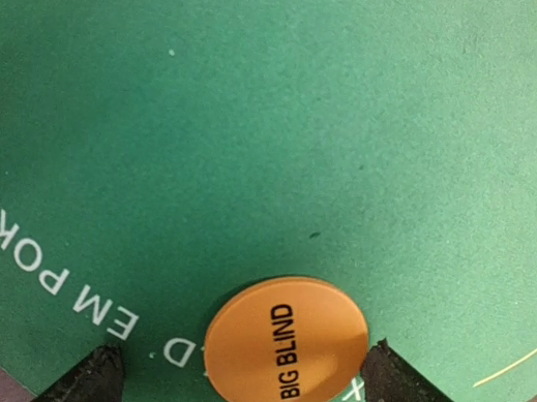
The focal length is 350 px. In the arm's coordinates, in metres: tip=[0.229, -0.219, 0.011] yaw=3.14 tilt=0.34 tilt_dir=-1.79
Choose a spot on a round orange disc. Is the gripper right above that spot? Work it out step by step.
Round orange disc: at (287, 344)
Where the gripper would land: (243, 365)
Error right in the image ≈ 0.012 m
Error up in the image ≈ 0.009 m
Image right, in the arm's axes = (cos(yaw), sin(yaw)) = (cos(3.14), sin(3.14)) = (-1.000, 0.002)
Image up, in the arm's axes = (-sin(yaw), cos(yaw)) = (-0.002, -1.000)
Move = error right × image right + error up × image up = 0.012 × (-1.000, 0.002) + 0.009 × (-0.002, -1.000) = (-0.012, -0.009) m
New position = tip + move = (0.229, -0.219) + (-0.012, -0.009) = (0.217, -0.228) m
Length of the move = √((-0.012)² + (-0.009)²) = 0.015 m
Lined up (within 0.02 m)? 0.015 < 0.02, so yes
